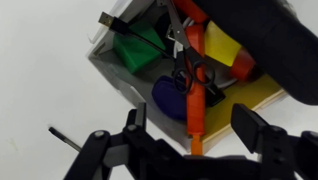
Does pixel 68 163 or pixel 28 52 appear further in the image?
pixel 68 163

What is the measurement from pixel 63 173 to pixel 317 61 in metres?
0.522

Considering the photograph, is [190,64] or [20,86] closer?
[190,64]

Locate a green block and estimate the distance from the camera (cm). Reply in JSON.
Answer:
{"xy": [137, 47], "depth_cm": 23.3}

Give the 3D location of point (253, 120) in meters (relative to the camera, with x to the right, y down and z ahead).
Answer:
(0.063, 0.020, 0.134)

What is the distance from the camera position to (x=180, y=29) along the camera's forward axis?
0.235m

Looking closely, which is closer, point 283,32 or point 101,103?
point 283,32

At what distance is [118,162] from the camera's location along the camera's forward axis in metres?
0.113

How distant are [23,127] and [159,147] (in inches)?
18.09

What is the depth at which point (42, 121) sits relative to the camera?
414 mm

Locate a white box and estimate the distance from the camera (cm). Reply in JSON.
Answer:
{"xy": [221, 132], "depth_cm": 22.7}

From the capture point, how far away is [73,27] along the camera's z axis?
1.049 ft

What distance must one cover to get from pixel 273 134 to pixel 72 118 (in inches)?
14.90

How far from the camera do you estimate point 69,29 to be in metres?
0.323

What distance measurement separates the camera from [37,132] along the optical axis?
1.404 ft

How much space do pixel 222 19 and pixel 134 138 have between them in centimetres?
13.1

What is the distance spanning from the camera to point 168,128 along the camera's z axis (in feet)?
0.817

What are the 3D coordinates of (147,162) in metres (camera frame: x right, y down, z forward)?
(-0.005, 0.032, 0.087)

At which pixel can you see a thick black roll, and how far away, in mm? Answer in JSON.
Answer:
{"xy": [269, 38], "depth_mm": 164}

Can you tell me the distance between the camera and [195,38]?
22.9cm
